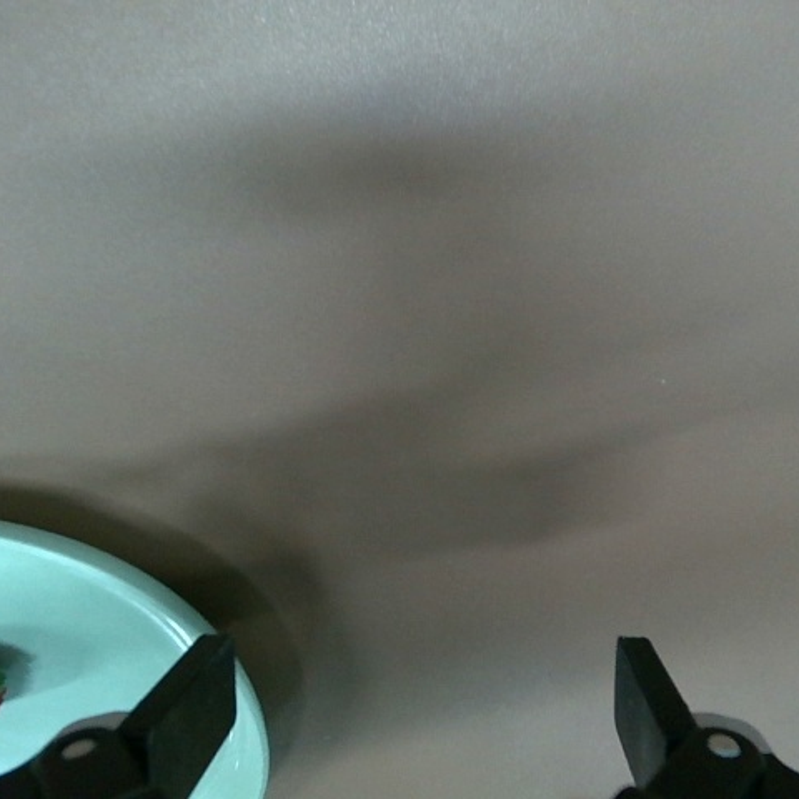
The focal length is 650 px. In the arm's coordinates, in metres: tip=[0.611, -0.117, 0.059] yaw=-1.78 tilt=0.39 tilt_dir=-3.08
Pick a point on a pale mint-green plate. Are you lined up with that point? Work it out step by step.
Pale mint-green plate: pixel (102, 631)
Spot straight below the gripper: (415, 503)
Offset right in the picture ≈ -0.113 m
Offset up in the picture ≈ -0.039 m
Picture right, in the arm's axes = (cos(yaw), sin(yaw)) = (cos(-1.78), sin(-1.78)) = (-0.208, -0.978)
Picture up, in the arm's axes = (-sin(yaw), cos(yaw)) = (0.978, -0.208)
Move = offset right × picture right + offset up × picture up = -0.113 × (-0.208, -0.978) + (-0.039) × (0.978, -0.208) = (-0.015, 0.119) m
Goal = tip + move = (0.611, -0.117) + (-0.015, 0.119) = (0.596, 0.002) m
Length of the move = √((-0.015)² + 0.119²) = 0.120 m
Lined up (within 0.02 m)? 0.120 ≥ 0.02, so no
